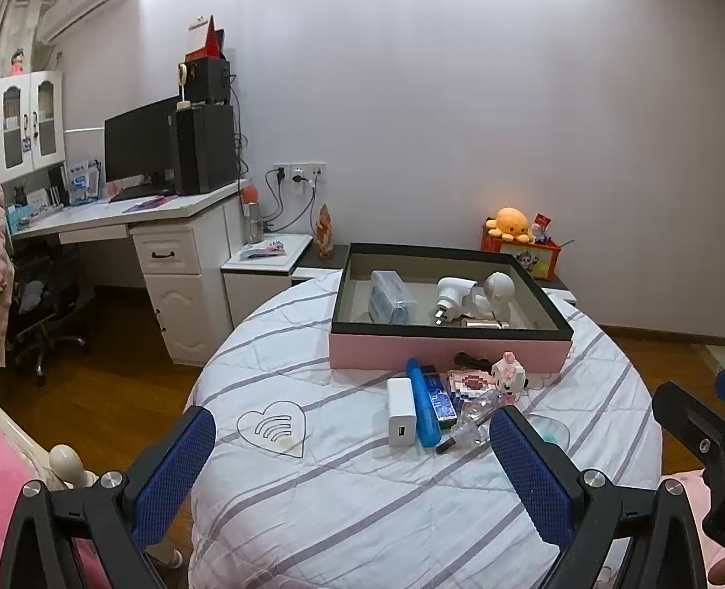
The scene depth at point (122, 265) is 1.81 m.
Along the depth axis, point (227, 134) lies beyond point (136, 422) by 0.22 m.
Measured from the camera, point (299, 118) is 1.33 m away.
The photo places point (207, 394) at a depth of 0.31 m.
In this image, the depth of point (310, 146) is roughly 1.39 m.
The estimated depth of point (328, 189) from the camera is 1.48 m.
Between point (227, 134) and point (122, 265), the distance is 1.26 m.
